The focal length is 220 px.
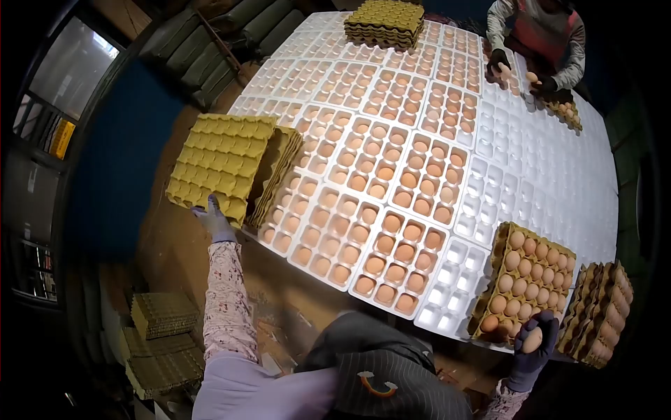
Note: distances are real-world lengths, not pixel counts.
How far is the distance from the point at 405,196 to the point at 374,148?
0.570 ft

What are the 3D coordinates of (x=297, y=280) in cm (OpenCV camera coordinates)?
(-20.0, 51.3, 142.1)

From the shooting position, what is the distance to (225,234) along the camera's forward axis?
0.408 metres

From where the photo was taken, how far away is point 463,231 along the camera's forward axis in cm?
49.0

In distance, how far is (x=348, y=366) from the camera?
0.235 m

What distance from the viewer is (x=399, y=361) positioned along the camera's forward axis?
273 millimetres

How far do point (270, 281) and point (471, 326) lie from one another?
1.346 m

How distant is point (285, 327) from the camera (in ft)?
4.410

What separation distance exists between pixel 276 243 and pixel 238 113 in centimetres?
56.6

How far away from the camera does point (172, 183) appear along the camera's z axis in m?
0.509

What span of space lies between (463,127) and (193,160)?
31.76 inches

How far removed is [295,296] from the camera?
4.615ft

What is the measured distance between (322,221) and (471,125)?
56.3 centimetres

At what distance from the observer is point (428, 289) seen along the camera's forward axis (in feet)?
1.468

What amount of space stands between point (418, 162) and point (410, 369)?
50.5 centimetres

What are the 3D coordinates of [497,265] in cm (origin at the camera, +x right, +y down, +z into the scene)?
(41.1, 14.1, 37.8)

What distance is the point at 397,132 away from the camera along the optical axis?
1.940 ft

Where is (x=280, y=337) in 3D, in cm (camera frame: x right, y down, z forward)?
(-33.5, 96.5, 134.8)
